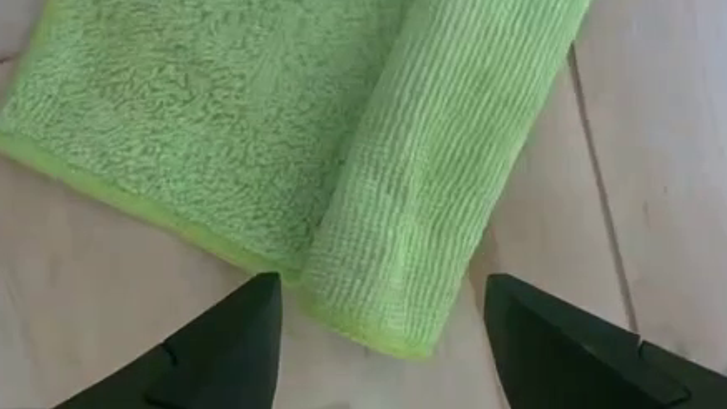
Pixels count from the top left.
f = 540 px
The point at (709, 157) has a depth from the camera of 6.5 in.
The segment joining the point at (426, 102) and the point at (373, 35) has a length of 1.1 in.
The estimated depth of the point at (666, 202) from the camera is 6.5 in.
